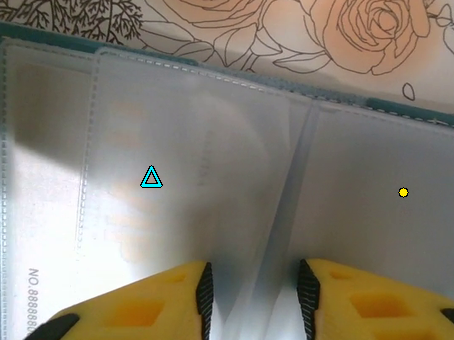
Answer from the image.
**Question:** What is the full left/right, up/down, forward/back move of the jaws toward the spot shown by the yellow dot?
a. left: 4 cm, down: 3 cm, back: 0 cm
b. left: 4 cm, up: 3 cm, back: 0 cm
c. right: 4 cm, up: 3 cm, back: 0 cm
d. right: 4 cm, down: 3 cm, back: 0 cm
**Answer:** c

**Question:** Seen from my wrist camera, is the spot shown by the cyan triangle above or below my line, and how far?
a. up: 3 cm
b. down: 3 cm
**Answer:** a

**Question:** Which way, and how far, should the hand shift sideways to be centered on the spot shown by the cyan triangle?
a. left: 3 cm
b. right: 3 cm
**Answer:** a

